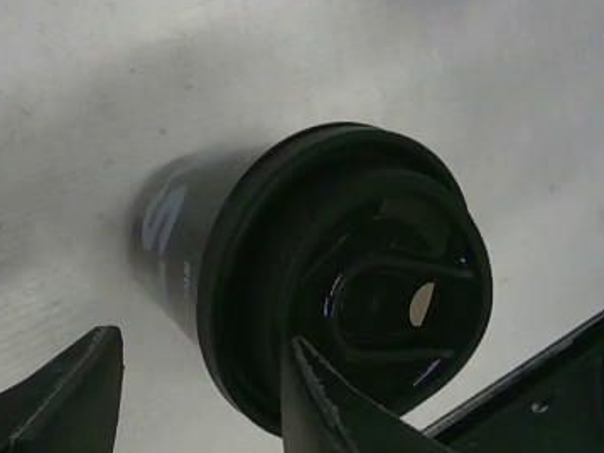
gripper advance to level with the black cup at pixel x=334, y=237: 3.0 cm
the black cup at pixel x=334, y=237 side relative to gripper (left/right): Right
